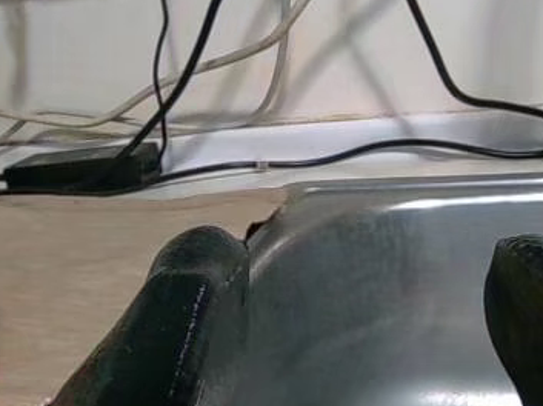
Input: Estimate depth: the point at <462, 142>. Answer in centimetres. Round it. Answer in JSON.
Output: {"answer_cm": 50}
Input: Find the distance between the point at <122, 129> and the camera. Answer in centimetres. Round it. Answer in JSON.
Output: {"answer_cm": 60}
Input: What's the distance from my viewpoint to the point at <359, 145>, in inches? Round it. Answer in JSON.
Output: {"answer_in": 21}
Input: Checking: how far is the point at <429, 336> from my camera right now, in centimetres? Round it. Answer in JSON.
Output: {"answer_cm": 45}
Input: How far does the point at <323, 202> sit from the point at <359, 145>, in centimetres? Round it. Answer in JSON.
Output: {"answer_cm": 10}
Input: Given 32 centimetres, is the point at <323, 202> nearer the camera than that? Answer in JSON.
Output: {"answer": false}
